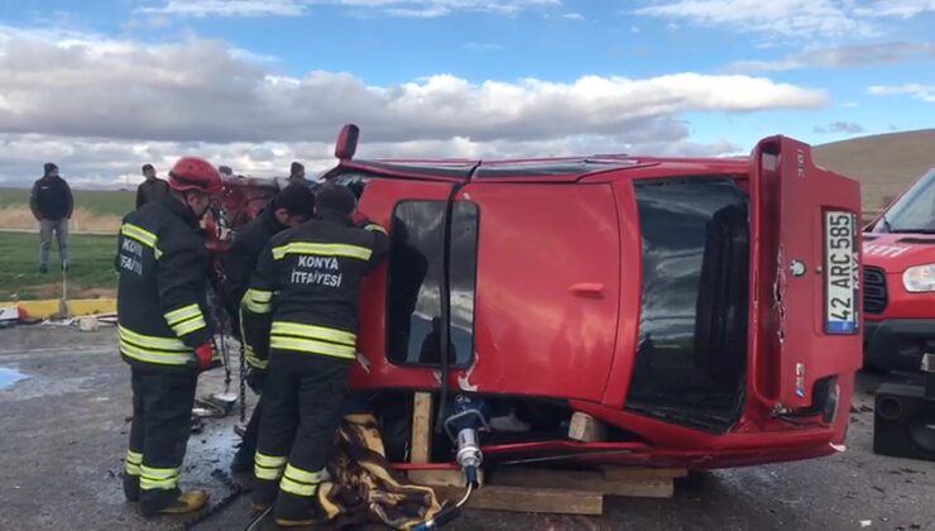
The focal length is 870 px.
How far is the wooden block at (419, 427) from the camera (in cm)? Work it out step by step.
Opposite edges: (424, 391), (419, 463)
Physical size ≈ 35.5 cm
Apparent size = sqrt((424 - 419)^2 + (463 - 391)^2) = 72 px
Depth = focal length * physical size / apparent size = 870 * 35.5 / 72 = 429.0 cm
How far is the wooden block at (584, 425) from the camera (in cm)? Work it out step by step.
Opposite edges: (567, 430), (605, 430)
Physical size ≈ 17.3 cm
Apparent size = 605 - 567 = 38 px
Depth = focal length * physical size / apparent size = 870 * 17.3 / 38 = 396.1 cm
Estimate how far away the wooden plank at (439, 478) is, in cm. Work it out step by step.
Opposite edges: (407, 476), (464, 479)
Physical size ≈ 27.9 cm
Apparent size = sqrt((464 - 407)^2 + (479 - 476)^2) = 57 px
Depth = focal length * physical size / apparent size = 870 * 27.9 / 57 = 425.8 cm
